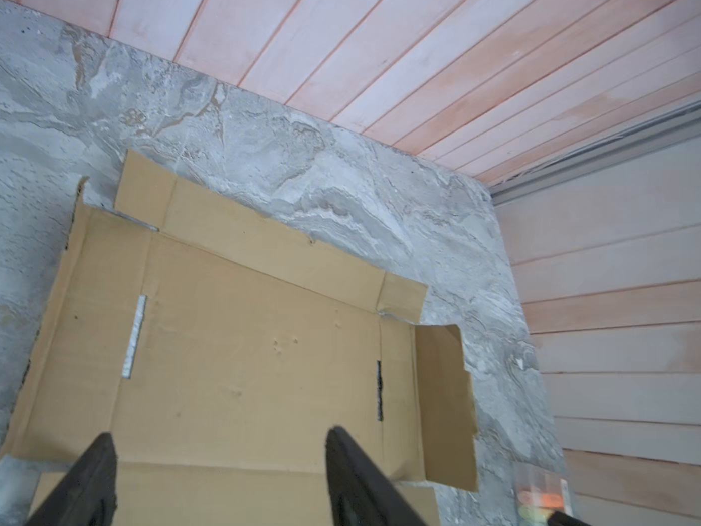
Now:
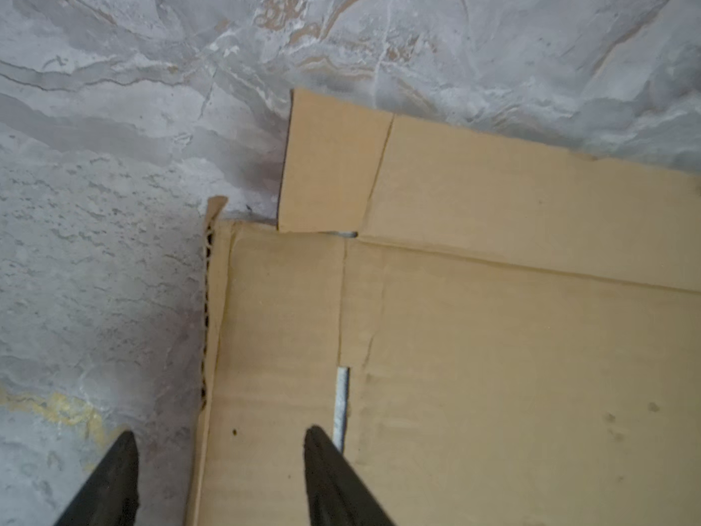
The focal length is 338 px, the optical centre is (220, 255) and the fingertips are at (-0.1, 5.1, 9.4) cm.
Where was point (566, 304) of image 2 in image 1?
[258, 285]
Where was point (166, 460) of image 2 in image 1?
[29, 330]
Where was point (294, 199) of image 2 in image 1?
[123, 197]
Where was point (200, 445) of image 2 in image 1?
[53, 322]
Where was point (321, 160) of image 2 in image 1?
[139, 184]
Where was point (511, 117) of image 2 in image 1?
[240, 196]
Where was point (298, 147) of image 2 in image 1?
[125, 176]
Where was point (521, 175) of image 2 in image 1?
[239, 220]
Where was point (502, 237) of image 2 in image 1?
[230, 248]
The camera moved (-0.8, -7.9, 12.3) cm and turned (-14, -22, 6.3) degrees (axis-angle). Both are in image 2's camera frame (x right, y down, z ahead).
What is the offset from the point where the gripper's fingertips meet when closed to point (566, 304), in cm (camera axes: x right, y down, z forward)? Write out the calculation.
Same point in image 1: (258, 285)
Lens distortion: small
With the camera's turn undone = (258, 285) rotated by (14, 22, -6.3) degrees = (403, 186)
Disparity in x = 403 - 566 = -163 px
Pixels from centre = 403 - 220 = 183 px
Depth = (focal length * move right - pixels from centre * move ahead) / disparity = (338 * (-0.8) - 183 * 12.3) / (-163) = (-270.4 - 2250.9) / (-163) = -2521.3 / (-163) = 15.5 cm
Right of the camera: about 16.0 cm
Down from the camera: about 2.1 cm
Offset = (right, down, depth) - fingertips = (16.0, 2.1, 15.5) - (-0.1, 5.1, 9.4) = (16.1, -3.0, 6.1) cm
Between the fingers? no
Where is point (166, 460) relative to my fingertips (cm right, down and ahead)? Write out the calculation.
Same point in image 1: (29, 330)
Lens distortion: small
With the camera's turn undone = (29, 330) rotated by (14, 22, -6.3) degrees = (182, 253)
Disparity in y = 253 - 460 = -207 px
Pixels from centre = 253 - 255 = -2 px
Depth = (focal length * move down - pixels from centre * move ahead) / disparity = (338 * (-7.9) - (-2) * 12.3) / (-207) = (-2670.2 - (-24.6)) / (-207) = -2645.6 / (-207) = 12.8 cm
Right of the camera: about -2.0 cm
Down from the camera: about 7.2 cm
Offset = (right, down, depth) - fingertips = (-2.0, 7.2, 12.8) - (-0.1, 5.1, 9.4) = (-1.9, 2.1, 3.4) cm
Between the fingers? no
